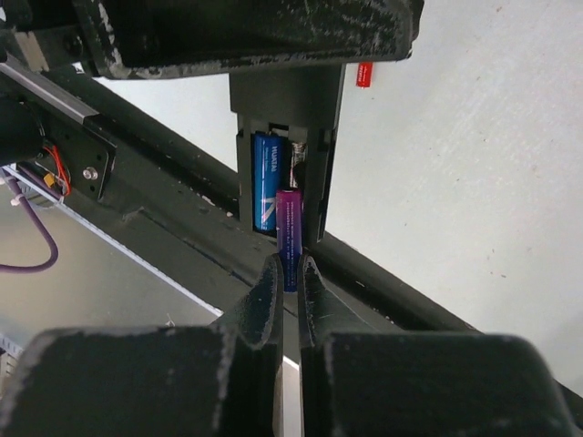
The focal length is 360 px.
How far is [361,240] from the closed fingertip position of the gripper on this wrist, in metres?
0.177

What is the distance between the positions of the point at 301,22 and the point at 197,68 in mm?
32

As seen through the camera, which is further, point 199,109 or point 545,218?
point 199,109

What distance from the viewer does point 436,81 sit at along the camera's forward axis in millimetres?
245

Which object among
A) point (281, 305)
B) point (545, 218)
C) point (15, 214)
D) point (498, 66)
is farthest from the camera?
point (15, 214)

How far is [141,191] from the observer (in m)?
0.366

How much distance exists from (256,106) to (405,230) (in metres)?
0.212

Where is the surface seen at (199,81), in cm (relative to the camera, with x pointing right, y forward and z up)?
(-8.2, 30.0, 11.8)

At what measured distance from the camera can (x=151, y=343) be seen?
3.4 cm

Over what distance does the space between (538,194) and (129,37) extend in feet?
0.898

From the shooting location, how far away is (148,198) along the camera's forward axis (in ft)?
1.202

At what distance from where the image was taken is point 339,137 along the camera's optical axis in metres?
0.283

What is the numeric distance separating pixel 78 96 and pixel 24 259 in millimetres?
275

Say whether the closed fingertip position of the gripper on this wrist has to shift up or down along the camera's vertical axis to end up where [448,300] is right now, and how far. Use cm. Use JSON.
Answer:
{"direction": "down", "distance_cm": 5.4}

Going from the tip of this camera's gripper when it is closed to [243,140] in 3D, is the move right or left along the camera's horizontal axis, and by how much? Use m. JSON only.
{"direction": "left", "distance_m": 0.018}

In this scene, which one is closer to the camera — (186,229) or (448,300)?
(448,300)

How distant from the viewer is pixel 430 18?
0.758 feet

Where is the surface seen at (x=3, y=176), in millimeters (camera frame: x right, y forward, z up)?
(-350, 422, 53)

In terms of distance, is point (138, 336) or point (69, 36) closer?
point (138, 336)

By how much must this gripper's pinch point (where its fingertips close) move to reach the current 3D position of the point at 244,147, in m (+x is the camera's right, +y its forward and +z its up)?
(-0.018, -0.014, 0.045)

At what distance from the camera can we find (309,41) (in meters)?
0.094

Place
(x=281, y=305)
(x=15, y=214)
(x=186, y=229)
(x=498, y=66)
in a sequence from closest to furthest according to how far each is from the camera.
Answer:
(x=281, y=305)
(x=498, y=66)
(x=186, y=229)
(x=15, y=214)

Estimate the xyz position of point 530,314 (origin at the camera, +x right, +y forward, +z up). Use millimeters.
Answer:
(198, 296, -79)

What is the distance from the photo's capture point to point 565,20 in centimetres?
21.1

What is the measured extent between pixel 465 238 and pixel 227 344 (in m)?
0.290

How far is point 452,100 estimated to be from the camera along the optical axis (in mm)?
247

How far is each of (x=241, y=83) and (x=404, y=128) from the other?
179 millimetres
